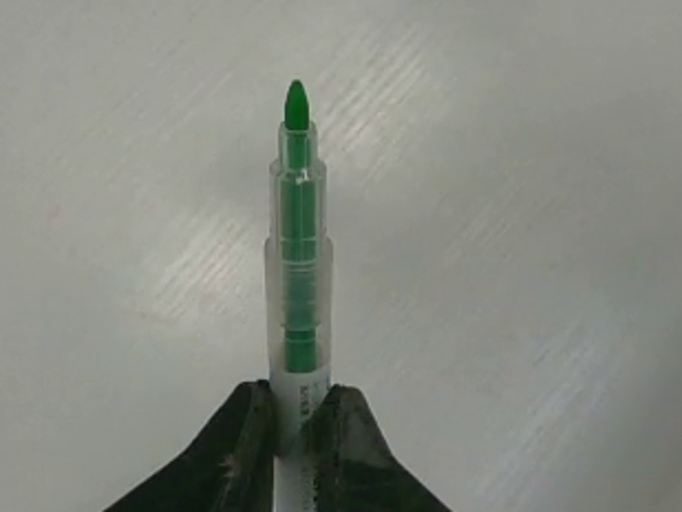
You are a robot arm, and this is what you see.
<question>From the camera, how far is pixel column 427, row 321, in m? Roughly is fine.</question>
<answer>0.40m.</answer>
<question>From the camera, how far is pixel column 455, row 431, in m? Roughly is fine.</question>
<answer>0.40m.</answer>
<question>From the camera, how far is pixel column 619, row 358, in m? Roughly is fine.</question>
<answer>0.42m.</answer>
